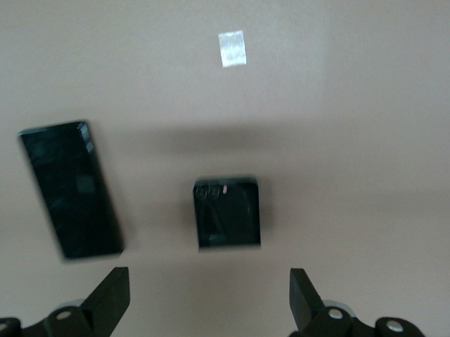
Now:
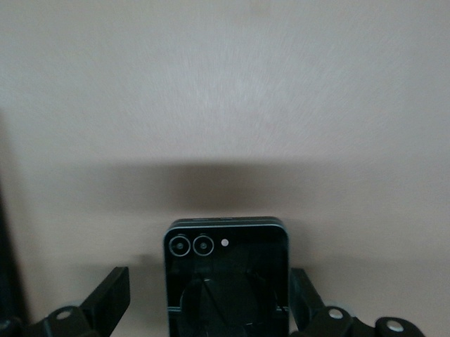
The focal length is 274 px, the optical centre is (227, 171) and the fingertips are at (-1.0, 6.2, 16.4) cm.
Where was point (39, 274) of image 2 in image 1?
[125, 208]
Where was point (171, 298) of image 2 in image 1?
[199, 224]
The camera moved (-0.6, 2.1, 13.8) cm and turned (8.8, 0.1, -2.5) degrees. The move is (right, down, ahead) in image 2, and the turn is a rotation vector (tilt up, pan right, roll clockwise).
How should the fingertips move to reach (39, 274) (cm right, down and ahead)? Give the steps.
In image 1: (125, 208)
Lens distortion: small
Without the rotation = (125, 208) rotated by (-8.8, -0.1, 2.5) degrees = (119, 247)
Shift in x = 119 - 39 = 80 px
Pixels from centre = 119 - 227 = -108 px
Depth = (focal length * move right - pixels from centre * move ahead) / shift = (274 * (-0.6) - (-108) * 13.8) / 80 = (-164.4 - (-1490.4)) / 80 = 1326 / 80 = 16.6 cm
Right of the camera = (x - centre x) * depth / focal length = (39 - 227) * 16.6 / 274 = -11.4 cm
Down from the camera = (y - centre y) * depth / focal length = (274 - 171) * 16.6 / 274 = 6.2 cm
From the fingertips = (right, down, depth) - fingertips = (-11.4, 6.2, 16.6) - (-1.0, 6.2, 16.4) = (-10.4, 0.0, 0.2) cm
If I closed now, would that point be between the fingertips? no
